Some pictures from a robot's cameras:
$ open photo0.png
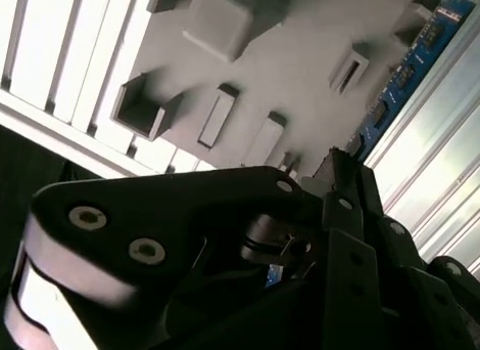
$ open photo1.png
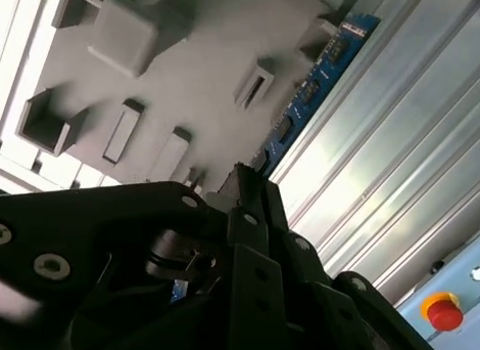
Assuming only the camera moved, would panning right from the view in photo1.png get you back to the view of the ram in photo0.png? no
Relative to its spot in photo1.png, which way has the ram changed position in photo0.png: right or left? right
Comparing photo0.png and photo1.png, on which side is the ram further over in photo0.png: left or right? right
